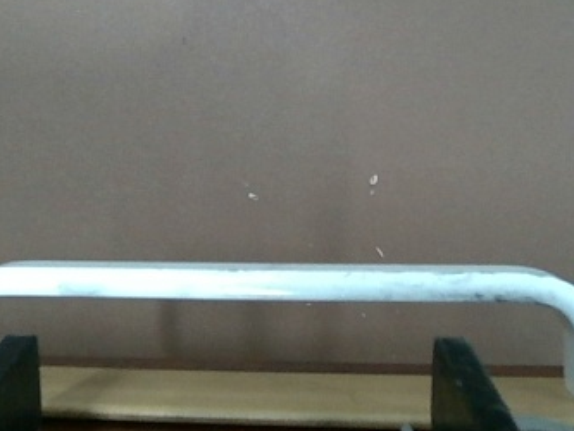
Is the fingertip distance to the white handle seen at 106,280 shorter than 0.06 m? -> yes
